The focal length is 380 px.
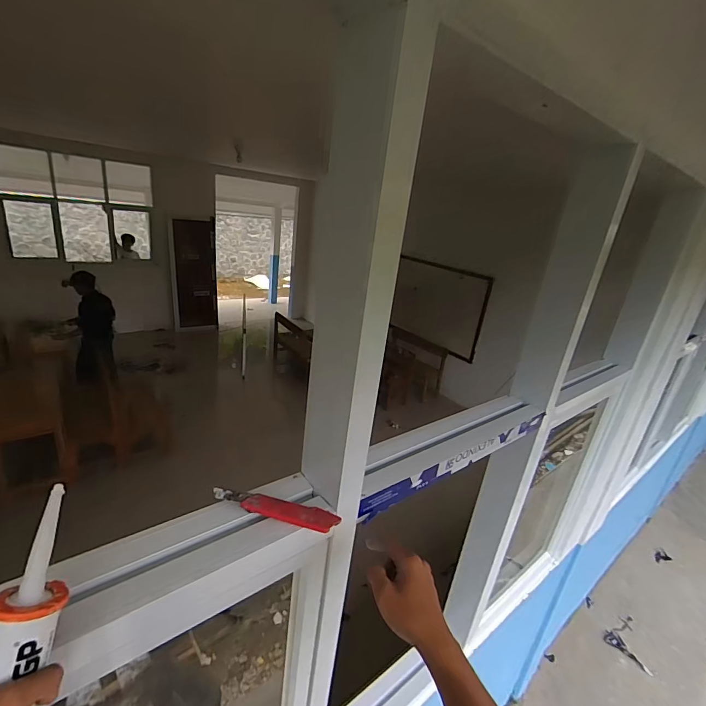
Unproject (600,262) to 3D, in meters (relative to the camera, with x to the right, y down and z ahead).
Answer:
(0.510, -0.186, 0.786)

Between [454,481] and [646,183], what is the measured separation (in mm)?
1036

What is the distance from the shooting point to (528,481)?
3.374 ft

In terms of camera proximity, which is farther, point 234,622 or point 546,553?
point 234,622

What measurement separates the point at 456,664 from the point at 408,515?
0.959m

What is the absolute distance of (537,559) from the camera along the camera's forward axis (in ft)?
5.099

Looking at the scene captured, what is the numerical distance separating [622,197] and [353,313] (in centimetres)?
64.3

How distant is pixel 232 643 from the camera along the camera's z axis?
215.4 cm

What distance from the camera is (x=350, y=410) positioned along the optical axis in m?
0.494

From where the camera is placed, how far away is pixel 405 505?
1335 mm

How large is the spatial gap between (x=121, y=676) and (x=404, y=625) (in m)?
0.951

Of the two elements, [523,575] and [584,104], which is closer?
[584,104]

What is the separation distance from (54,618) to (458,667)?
1.268 ft

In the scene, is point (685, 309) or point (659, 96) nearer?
point (659, 96)

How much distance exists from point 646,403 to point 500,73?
1269mm

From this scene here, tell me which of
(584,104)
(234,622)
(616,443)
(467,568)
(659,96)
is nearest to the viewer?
(659,96)

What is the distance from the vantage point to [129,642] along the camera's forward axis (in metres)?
0.470

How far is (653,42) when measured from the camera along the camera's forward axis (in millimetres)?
830

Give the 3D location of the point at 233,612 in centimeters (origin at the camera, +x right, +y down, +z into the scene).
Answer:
(-69.9, 152.2, 223.7)

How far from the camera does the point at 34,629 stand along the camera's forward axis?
31.2 centimetres

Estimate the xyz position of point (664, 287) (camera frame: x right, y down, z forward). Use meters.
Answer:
(0.971, -0.203, 1.189)

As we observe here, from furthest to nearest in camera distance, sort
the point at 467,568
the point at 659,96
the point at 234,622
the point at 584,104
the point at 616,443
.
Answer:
the point at 234,622, the point at 616,443, the point at 467,568, the point at 584,104, the point at 659,96

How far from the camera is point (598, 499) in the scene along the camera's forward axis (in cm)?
155.0
